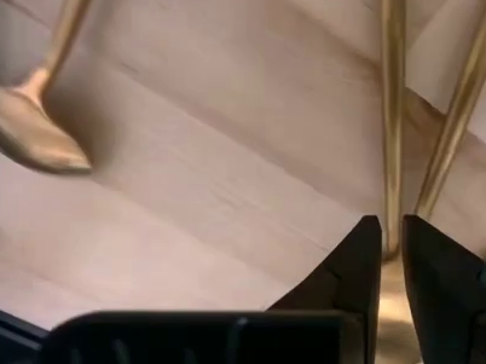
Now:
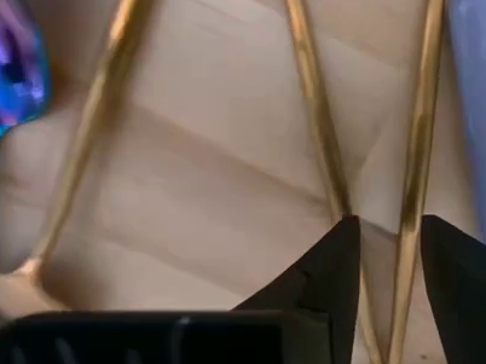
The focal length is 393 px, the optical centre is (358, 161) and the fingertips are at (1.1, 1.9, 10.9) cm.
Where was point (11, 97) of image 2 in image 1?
out of view
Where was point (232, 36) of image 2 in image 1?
out of view
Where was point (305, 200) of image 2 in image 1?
[352, 56]
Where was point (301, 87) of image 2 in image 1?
out of view
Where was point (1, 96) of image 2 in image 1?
out of view
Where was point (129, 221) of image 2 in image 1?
[148, 52]
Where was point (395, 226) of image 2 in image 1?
[444, 105]
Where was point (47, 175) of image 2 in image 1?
out of view
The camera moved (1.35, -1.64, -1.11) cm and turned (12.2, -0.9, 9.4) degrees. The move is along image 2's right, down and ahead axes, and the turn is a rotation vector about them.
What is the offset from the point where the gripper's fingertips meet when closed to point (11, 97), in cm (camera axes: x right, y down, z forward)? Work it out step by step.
Same point in image 1: out of view, so can't triangulate
Depth: about 10.6 cm
Right of the camera: about -9.5 cm
Down from the camera: about -1.8 cm
Offset = (right, down, depth) - fingertips = (-9.5, -1.8, 10.6) - (1.1, 1.9, 10.9) = (-10.6, -3.7, -0.3) cm
Between the fingers? no
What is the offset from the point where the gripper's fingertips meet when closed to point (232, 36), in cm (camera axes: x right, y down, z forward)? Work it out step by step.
Same point in image 1: out of view, so can't triangulate
Depth: about 10.7 cm
Right of the camera = (x - centre x) * depth / focal length = (232 - 358) * 10.7 / 393 = -3.4 cm
Down from the camera = (y - centre y) * depth / focal length = (36 - 161) * 10.7 / 393 = -3.4 cm
Offset = (right, down, depth) - fingertips = (-3.4, -3.4, 10.7) - (1.1, 1.9, 10.9) = (-4.5, -5.3, -0.2) cm
Between the fingers? no
